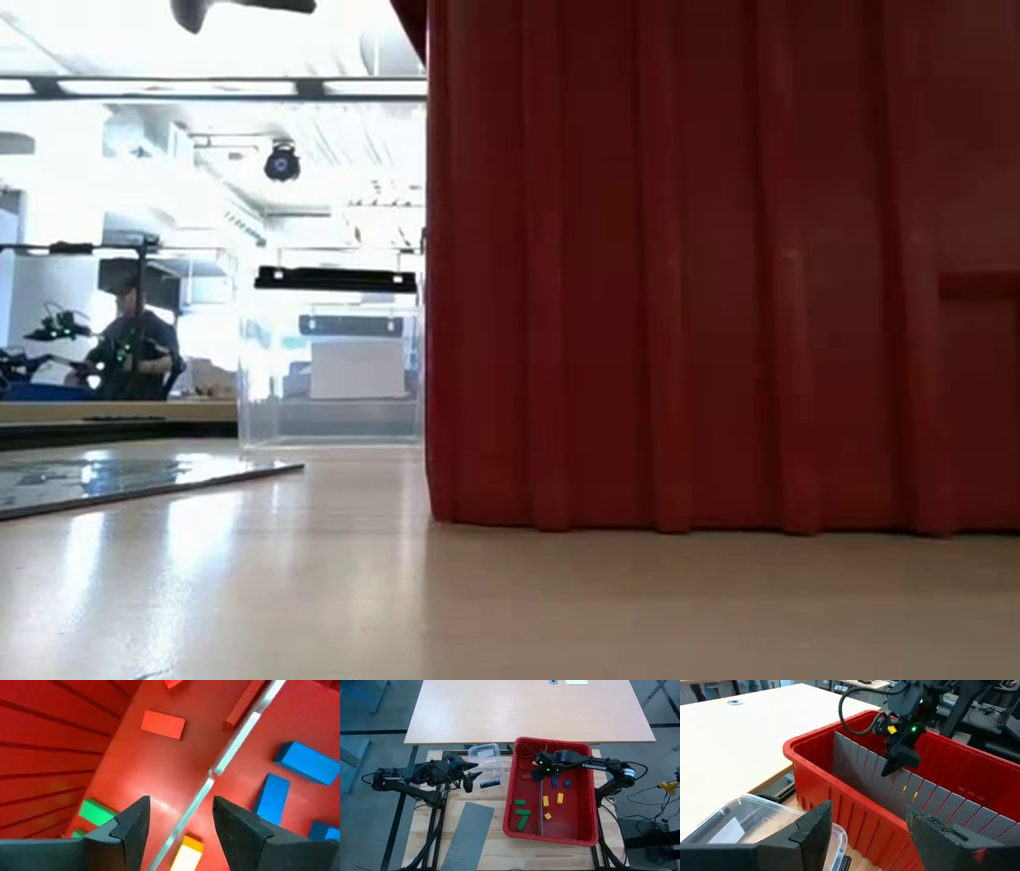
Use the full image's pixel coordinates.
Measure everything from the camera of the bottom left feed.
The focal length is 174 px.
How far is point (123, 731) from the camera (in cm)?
27.4
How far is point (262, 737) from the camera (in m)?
0.237
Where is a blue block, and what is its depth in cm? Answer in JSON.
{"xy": [272, 798], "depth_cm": 22.6}
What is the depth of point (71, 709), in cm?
17.9
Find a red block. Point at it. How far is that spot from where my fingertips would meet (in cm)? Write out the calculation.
Where the fingertips would meet: pixel (185, 803), depth ≈ 10.9 cm
Red block: pixel (163, 723), depth ≈ 24.9 cm
Forward = object depth - fingertip depth = 24.9 - 10.9 = 14.0 cm
Right of the fingertips ≈ -1.8 cm
Down from the fingertips ≈ -9.1 cm
Straight-line distance = sqrt(forward^2 + right^2 + down^2) = sqrt(14.0^2 + (-1.8)^2 + (-9.1)^2) = 16.8 cm
